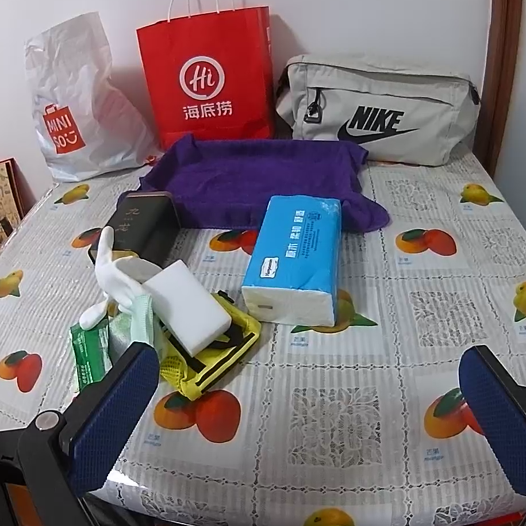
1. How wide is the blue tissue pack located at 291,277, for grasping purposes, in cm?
About 8.8 centimeters.
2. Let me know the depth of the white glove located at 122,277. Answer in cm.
About 29.9 centimeters.
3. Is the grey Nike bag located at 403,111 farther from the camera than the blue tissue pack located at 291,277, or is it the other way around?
The grey Nike bag.
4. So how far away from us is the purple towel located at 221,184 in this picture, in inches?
About 22.4 inches.
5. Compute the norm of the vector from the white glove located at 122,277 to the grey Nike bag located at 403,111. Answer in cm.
About 50.5 centimeters.
